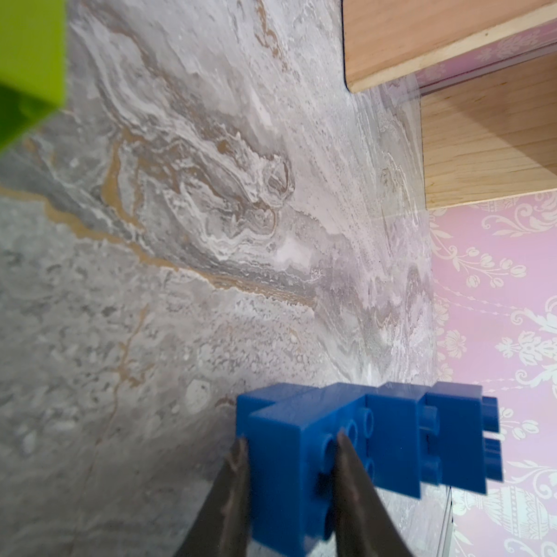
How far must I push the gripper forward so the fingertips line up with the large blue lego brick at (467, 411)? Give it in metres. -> 0.021
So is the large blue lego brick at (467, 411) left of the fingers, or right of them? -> right
